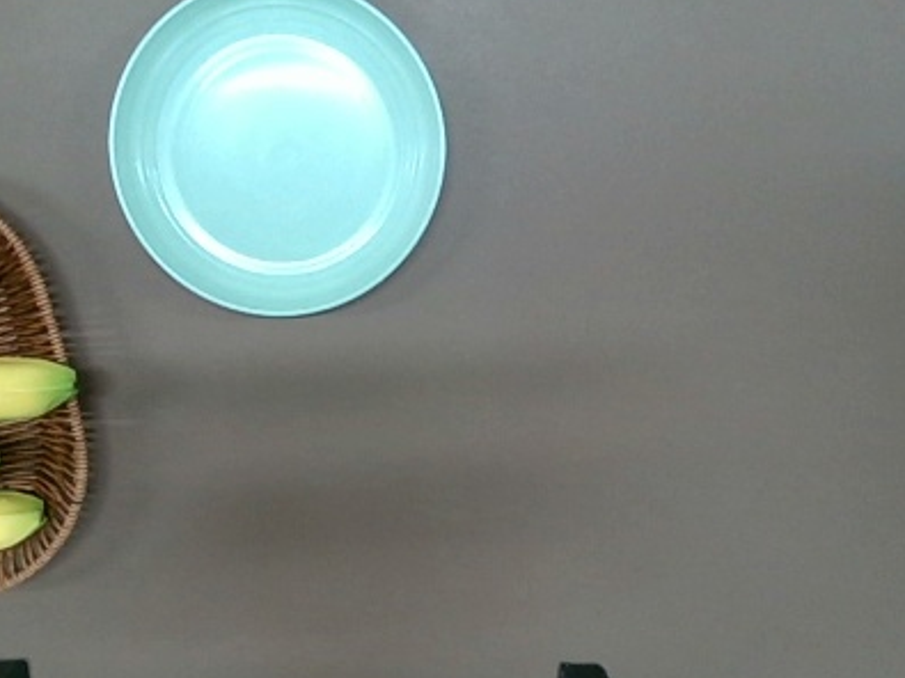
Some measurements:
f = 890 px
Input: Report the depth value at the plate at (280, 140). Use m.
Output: The camera is 0.536 metres from the plate at (280, 140).
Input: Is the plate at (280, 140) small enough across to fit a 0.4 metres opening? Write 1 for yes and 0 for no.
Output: 1
